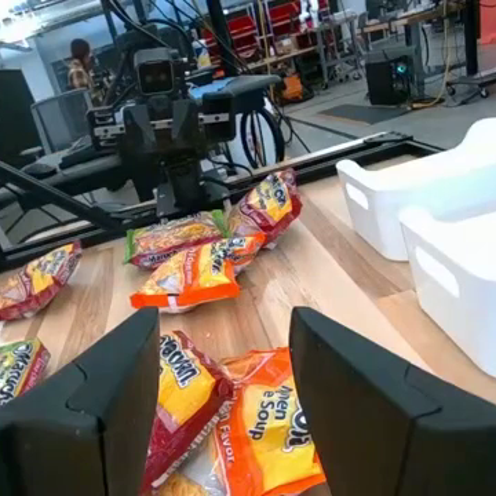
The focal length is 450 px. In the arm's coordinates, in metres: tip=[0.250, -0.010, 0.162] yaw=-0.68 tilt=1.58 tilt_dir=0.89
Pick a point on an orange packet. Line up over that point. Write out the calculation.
Orange packet: at (269, 422)
Where the gripper would land: below the image
Gap right in the image ~ 0.001 m
Gap up in the image ~ 0.102 m
Image right, in the arm's axes = (cos(yaw), sin(yaw)) = (cos(-0.68), sin(-0.68)) = (0.778, -0.629)
Image up, in the arm's axes = (-sin(yaw), cos(yaw)) = (0.629, 0.778)
Move = gap right * image right + gap up * image up = 0.001 * (0.778, -0.629) + 0.102 * (0.629, 0.778) = (0.065, 0.079) m
Target = tip + move = (0.250, -0.010) + (0.065, 0.079) = (0.315, 0.069) m
Length of the move = sqrt(0.065**2 + 0.079**2) = 0.102 m
Lined up already (within 0.02 m)? 0.102 >= 0.02, so no
